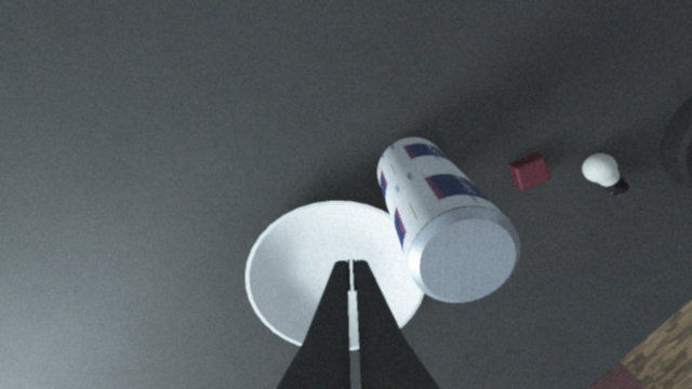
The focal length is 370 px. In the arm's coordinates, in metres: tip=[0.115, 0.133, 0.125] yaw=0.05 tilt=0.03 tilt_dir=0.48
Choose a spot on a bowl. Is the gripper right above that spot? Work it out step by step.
Bowl: at (309, 258)
Going straight down, the gripper lands at: (341, 161)
Offset right in the image ~ -0.031 m
Offset up in the image ~ -0.087 m
Image right, in the arm's axes = (cos(yaw), sin(yaw)) = (cos(0.05), sin(0.05)) = (0.999, 0.050)
Image up, in the arm's axes = (-sin(yaw), cos(yaw)) = (-0.050, 0.999)
Move = offset right * image right + offset up * image up = -0.031 * (0.999, 0.050) + (-0.087) * (-0.050, 0.999) = (-0.027, -0.088) m
Target = tip + move = (0.115, 0.133) + (-0.027, -0.088) = (0.088, 0.045) m
Length of the move = sqrt((-0.027)**2 + (-0.088)**2) = 0.092 m
Lined up (within 0.02 m)? 0.092 >= 0.02, so no
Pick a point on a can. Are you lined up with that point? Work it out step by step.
Can: at (446, 224)
Going straight down, the gripper lands at: (341, 161)
Offset right in the image ~ 0.043 m
Offset up in the image ~ 0.011 m, after correcting for the viewing angle (in raw pixels, the point is below the landing spot)
Image right, in the arm's axes = (cos(yaw), sin(yaw)) = (cos(0.05), sin(0.05)) = (0.999, 0.050)
Image up, in the arm's axes = (-sin(yaw), cos(yaw)) = (-0.050, 0.999)
Move = offset right * image right + offset up * image up = 0.043 * (0.999, 0.050) + 0.011 * (-0.050, 0.999) = (0.042, 0.013) m
Target = tip + move = (0.115, 0.133) + (0.042, 0.013) = (0.157, 0.146) m
Length of the move = sqrt(0.042**2 + 0.013**2) = 0.044 m
Lined up (within 0.02 m)? 0.044 >= 0.02, so no
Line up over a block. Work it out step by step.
Block: at (529, 171)
Going straight down, the gripper lands at: (341, 161)
Offset right in the image ~ 0.145 m
Offset up in the image ~ -0.011 m
Image right, in the arm's axes = (cos(yaw), sin(yaw)) = (cos(0.05), sin(0.05)) = (0.999, 0.050)
Image up, in the arm's axes = (-sin(yaw), cos(yaw)) = (-0.050, 0.999)
Move = offset right * image right + offset up * image up = 0.145 * (0.999, 0.050) + (-0.011) * (-0.050, 0.999) = (0.145, -0.004) m
Target = tip + move = (0.115, 0.133) + (0.145, -0.004) = (0.260, 0.129) m
Length of the move = sqrt(0.145**2 + (-0.004)**2) = 0.145 m
Already lined up (within 0.02 m)? 0.145 >= 0.02, so no
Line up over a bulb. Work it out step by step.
Bulb: at (604, 173)
Going straight down, the gripper lands at: (341, 161)
Offset right in the image ~ 0.199 m
Offset up in the image ~ -0.013 m
Image right, in the arm's axes = (cos(yaw), sin(yaw)) = (cos(0.05), sin(0.05)) = (0.999, 0.050)
Image up, in the arm's axes = (-sin(yaw), cos(yaw)) = (-0.050, 0.999)
Move = offset right * image right + offset up * image up = 0.199 * (0.999, 0.050) + (-0.013) * (-0.050, 0.999) = (0.199, -0.003) m
Target = tip + move = (0.115, 0.133) + (0.199, -0.003) = (0.314, 0.130) m
Length of the move = sqrt(0.199**2 + (-0.003)**2) = 0.199 m
Already lined up (within 0.02 m)? 0.199 >= 0.02, so no
